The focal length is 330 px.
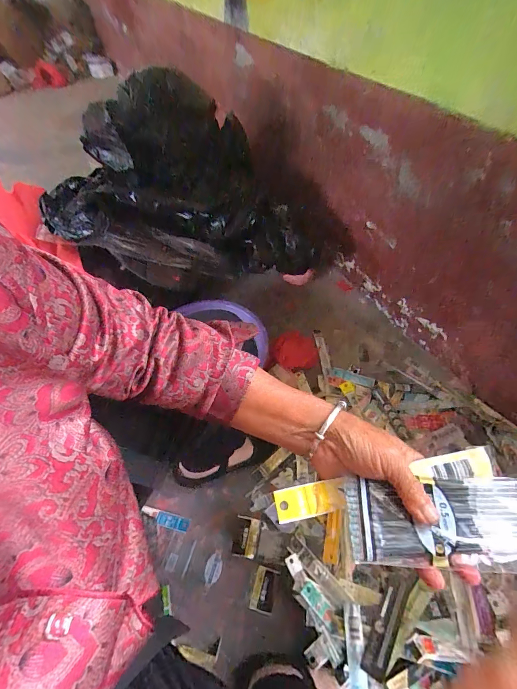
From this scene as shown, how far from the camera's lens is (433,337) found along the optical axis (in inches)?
33.12

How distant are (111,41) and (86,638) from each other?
2.551m

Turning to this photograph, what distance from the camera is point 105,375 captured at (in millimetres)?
278

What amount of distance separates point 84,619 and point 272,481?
538 millimetres

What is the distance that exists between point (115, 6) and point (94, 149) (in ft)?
5.157

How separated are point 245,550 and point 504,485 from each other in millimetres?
493

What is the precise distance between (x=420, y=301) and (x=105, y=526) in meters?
0.885

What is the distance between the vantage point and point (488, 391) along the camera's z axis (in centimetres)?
76.5

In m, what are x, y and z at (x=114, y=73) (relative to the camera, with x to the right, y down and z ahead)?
(-0.876, -1.643, 2.014)

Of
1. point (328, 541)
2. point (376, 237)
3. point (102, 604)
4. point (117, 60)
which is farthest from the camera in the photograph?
point (117, 60)

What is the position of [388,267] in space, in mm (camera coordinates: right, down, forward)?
(361, -214, 923)

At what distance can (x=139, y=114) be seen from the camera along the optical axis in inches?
25.04

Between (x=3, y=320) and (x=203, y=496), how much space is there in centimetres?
63.5

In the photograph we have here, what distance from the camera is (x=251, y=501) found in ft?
2.242

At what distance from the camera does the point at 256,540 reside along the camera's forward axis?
621 millimetres

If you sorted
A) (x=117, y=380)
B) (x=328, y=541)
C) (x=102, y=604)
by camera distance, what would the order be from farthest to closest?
(x=328, y=541)
(x=117, y=380)
(x=102, y=604)

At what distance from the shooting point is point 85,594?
186 mm

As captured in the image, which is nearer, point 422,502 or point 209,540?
point 422,502

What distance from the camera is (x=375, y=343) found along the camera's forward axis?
945 millimetres

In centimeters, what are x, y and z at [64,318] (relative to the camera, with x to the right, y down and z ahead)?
(-13.3, -1.8, 22.8)

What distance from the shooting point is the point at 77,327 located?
23.9 cm

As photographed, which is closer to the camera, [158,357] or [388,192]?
[158,357]

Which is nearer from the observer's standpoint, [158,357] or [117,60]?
[158,357]
